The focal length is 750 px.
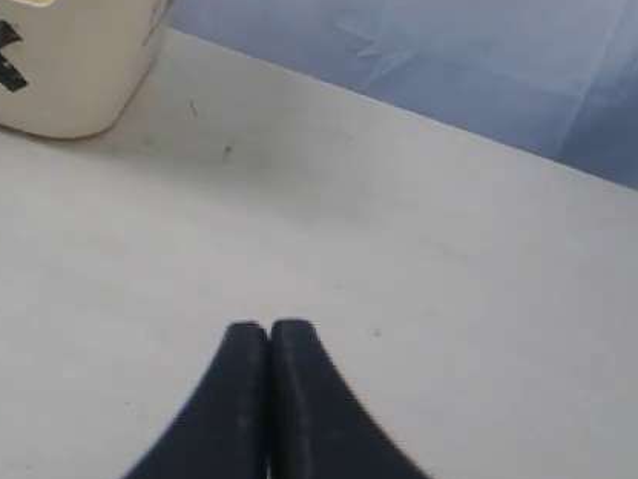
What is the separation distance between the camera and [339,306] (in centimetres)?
43.4

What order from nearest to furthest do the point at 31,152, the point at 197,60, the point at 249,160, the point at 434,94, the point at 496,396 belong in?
the point at 496,396
the point at 31,152
the point at 249,160
the point at 197,60
the point at 434,94

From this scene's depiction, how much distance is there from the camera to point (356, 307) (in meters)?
0.438

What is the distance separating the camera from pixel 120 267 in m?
0.400

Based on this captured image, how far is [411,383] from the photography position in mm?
404

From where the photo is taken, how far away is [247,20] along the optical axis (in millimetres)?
788

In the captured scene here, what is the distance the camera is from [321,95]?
0.653 metres

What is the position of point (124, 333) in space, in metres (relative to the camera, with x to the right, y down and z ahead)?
(-0.094, 0.045, 0.365)

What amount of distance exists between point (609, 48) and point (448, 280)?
0.387 metres

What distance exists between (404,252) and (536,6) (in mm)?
365

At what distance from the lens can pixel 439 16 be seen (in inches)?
29.55

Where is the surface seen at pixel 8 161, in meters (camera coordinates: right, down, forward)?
(-0.186, -0.046, 0.441)

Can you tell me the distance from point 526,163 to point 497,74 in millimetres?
144

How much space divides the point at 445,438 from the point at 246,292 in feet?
0.413

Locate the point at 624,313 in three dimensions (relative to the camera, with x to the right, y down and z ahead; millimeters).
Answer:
(201, 48, 523)

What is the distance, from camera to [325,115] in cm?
62.2

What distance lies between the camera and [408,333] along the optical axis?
0.434 meters

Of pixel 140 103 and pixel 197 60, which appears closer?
pixel 140 103

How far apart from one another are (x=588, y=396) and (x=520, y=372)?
3.9 centimetres

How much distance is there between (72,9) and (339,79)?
0.426 m

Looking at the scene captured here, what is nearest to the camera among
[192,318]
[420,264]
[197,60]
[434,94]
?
[192,318]

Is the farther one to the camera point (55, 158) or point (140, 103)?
point (140, 103)

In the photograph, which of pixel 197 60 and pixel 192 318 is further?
pixel 197 60
